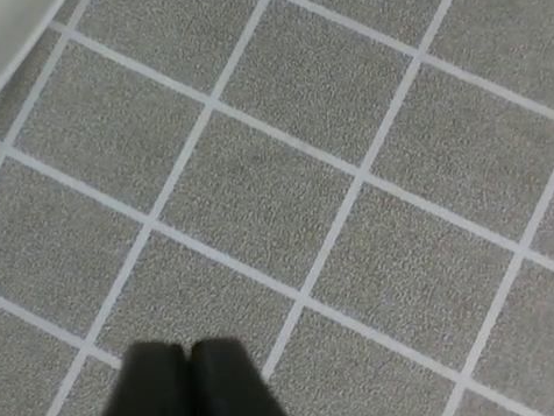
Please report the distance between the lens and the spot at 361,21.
31.6 centimetres
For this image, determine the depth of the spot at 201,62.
31.1 centimetres
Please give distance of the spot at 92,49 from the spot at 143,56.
1.6 centimetres
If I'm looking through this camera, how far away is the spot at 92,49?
30.9 centimetres
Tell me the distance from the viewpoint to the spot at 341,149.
31.0 centimetres
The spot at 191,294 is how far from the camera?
30.1 centimetres
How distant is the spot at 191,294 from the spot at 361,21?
9.5 centimetres
